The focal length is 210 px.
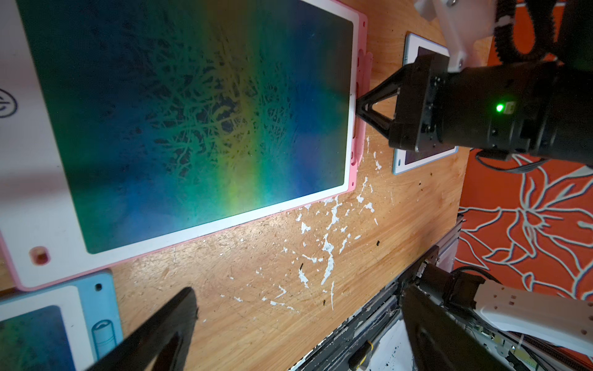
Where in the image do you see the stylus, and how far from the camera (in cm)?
(365, 73), 24.8 cm

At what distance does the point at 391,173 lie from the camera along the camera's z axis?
1.103ft

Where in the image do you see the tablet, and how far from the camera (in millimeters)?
(193, 113), 146 millimeters

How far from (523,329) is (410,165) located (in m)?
0.293

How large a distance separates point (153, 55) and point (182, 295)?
129mm

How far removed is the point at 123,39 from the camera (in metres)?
0.117

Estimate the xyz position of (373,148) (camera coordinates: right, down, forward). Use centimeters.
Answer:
(10.4, -4.2, 29.0)

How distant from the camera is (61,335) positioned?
0.126 meters

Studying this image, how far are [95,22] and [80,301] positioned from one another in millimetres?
152

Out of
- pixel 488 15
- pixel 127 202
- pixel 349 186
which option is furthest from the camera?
pixel 349 186

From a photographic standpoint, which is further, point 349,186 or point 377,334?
point 377,334

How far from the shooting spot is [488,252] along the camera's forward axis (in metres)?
0.651

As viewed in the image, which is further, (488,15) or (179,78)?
(488,15)

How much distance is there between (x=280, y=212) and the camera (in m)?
0.214

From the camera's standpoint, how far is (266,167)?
191 millimetres

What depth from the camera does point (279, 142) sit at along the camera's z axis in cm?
19.3

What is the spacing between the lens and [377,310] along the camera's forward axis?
41.5cm

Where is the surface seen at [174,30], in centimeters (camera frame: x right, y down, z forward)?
(-7.8, -8.8, 13.1)

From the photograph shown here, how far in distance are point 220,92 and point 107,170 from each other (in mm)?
84
